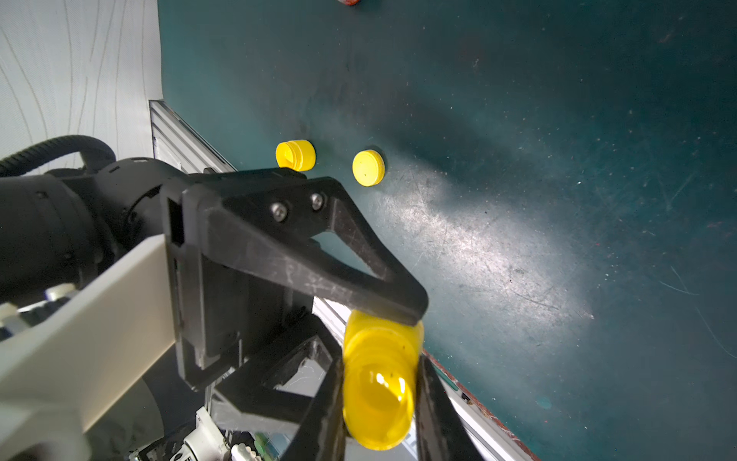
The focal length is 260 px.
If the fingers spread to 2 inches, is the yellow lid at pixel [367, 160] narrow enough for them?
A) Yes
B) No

A

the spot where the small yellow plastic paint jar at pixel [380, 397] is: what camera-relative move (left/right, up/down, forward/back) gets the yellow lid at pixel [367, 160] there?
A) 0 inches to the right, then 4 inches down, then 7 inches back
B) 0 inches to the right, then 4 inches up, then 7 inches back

A

